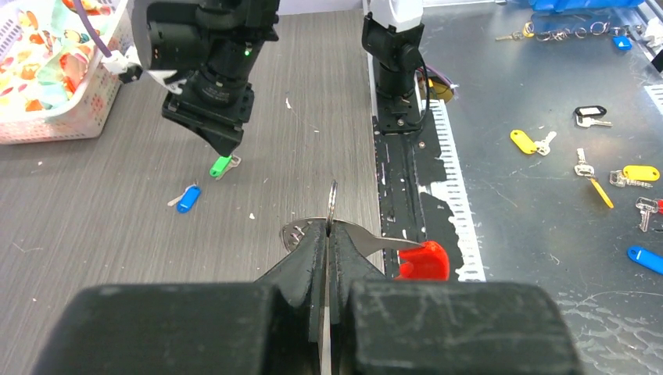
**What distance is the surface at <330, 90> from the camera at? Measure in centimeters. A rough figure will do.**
I'd estimate 63 centimeters.

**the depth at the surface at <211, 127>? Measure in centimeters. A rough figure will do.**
43 centimeters or so.

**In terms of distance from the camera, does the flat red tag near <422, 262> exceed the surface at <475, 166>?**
no

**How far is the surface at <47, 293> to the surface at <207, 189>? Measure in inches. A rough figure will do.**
They're about 10 inches apart.

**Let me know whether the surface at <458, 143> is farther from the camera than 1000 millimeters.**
no

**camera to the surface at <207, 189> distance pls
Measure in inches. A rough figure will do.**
Roughly 21 inches.

